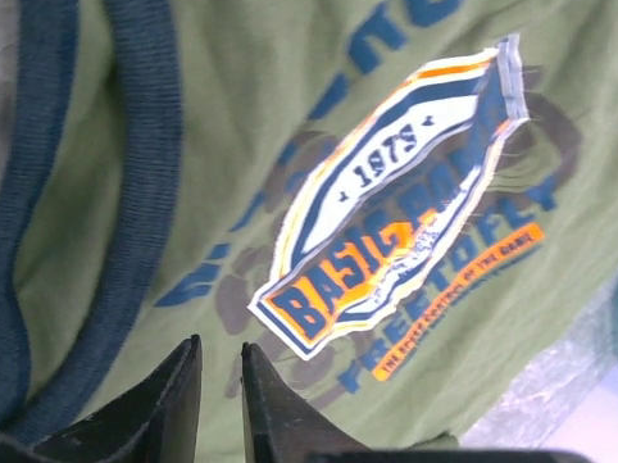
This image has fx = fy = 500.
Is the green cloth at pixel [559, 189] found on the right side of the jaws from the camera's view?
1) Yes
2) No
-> 1
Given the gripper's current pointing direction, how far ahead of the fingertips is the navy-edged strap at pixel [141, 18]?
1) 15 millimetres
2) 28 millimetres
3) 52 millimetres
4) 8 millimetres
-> 3
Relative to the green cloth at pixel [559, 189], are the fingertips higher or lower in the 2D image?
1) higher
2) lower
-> 2
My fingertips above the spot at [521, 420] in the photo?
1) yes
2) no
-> 1
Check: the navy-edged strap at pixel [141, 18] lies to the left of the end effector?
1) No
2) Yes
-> 2
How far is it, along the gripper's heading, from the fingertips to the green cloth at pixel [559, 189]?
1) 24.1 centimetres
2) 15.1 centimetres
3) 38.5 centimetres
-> 2
